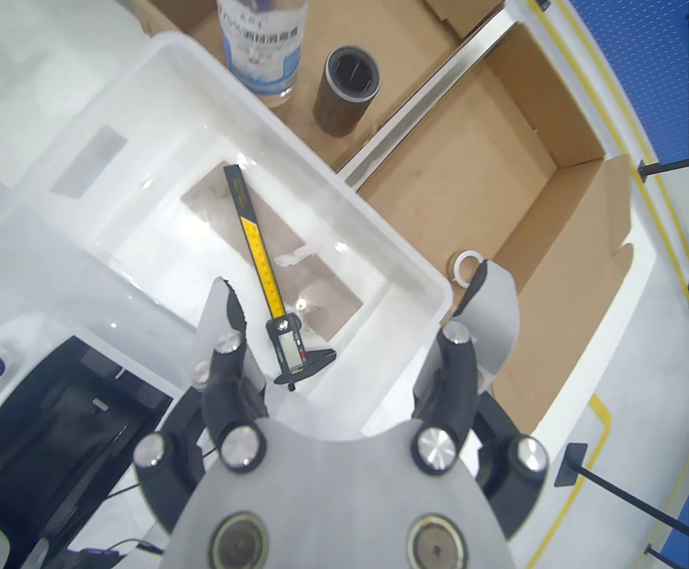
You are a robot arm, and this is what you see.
the dark round metal sleeve at (350, 82) grasp width: 47 mm
depth at the dark round metal sleeve at (350, 82): 238 mm
